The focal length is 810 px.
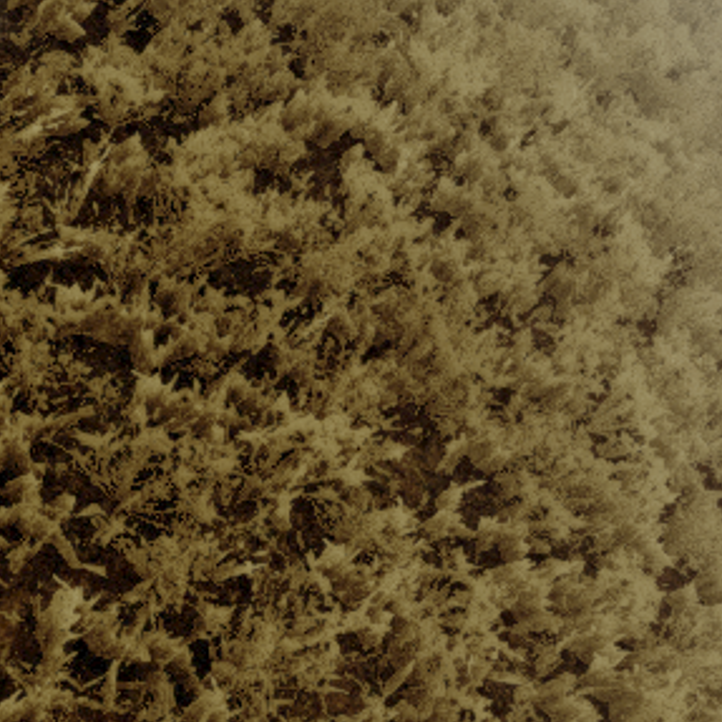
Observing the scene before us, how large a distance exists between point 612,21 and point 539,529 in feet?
19.5

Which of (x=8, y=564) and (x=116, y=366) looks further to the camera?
(x=116, y=366)

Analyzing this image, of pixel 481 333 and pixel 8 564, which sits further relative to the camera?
pixel 481 333

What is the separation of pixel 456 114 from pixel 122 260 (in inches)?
122

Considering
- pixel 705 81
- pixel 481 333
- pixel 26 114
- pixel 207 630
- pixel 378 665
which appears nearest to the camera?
pixel 207 630

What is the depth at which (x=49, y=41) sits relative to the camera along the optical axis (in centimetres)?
476

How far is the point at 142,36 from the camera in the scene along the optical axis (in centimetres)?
523

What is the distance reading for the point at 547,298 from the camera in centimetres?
592

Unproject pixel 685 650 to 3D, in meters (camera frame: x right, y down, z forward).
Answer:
(1.92, 1.68, 4.63)

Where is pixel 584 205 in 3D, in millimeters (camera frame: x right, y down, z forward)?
(1860, -1290, 6329)

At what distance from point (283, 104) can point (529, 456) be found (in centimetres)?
290

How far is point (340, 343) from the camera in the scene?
484cm

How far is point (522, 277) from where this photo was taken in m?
5.20

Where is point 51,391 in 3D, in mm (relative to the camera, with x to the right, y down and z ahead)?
(-1381, 117, 3983)

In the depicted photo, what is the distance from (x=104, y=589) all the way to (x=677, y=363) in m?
3.85

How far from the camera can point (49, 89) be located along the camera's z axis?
4.41m

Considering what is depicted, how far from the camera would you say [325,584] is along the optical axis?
363 cm

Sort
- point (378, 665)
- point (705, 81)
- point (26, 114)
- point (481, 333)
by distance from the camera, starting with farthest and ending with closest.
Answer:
point (705, 81)
point (481, 333)
point (26, 114)
point (378, 665)

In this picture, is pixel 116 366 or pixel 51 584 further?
pixel 116 366

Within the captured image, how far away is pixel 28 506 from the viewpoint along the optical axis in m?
3.44

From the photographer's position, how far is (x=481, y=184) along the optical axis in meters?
5.99

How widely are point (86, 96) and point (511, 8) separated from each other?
15.4ft

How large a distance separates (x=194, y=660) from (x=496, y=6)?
5924 mm
